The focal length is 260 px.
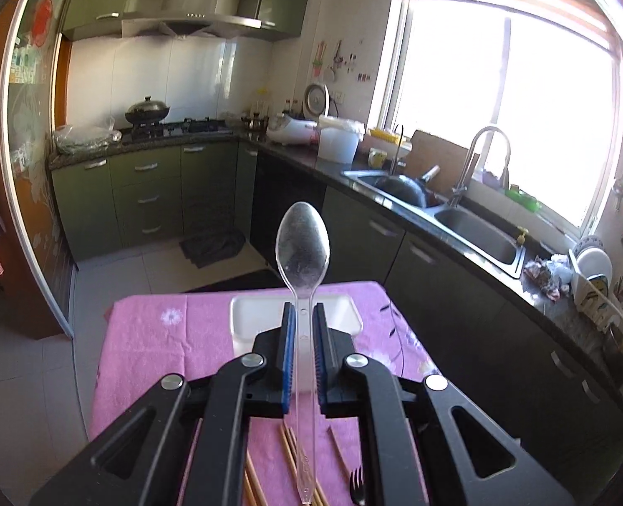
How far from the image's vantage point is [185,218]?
163.8 centimetres

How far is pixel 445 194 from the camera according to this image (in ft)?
3.576

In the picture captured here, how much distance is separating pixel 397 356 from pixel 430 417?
43.0cm

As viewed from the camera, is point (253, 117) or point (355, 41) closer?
point (355, 41)

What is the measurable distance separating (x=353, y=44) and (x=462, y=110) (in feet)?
2.755

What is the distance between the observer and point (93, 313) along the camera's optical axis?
1045mm

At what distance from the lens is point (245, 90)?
185.6cm

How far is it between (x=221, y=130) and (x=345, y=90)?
2.966 feet

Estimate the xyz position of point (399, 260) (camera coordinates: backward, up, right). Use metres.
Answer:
(-0.854, -0.025, 0.305)

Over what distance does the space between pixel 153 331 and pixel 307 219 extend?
396 millimetres

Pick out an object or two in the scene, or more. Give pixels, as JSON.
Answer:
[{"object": "clear plastic spoon", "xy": [303, 246]}]

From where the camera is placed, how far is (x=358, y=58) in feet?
4.258

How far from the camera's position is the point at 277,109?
187.3 centimetres

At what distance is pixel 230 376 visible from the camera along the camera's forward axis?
0.069 meters

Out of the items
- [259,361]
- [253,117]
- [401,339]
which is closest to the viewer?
[259,361]

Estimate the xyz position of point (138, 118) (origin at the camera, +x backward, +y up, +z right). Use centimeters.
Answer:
(-118.5, 85.0, -108.6)

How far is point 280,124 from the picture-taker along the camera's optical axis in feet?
4.381

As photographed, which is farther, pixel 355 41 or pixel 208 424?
pixel 355 41
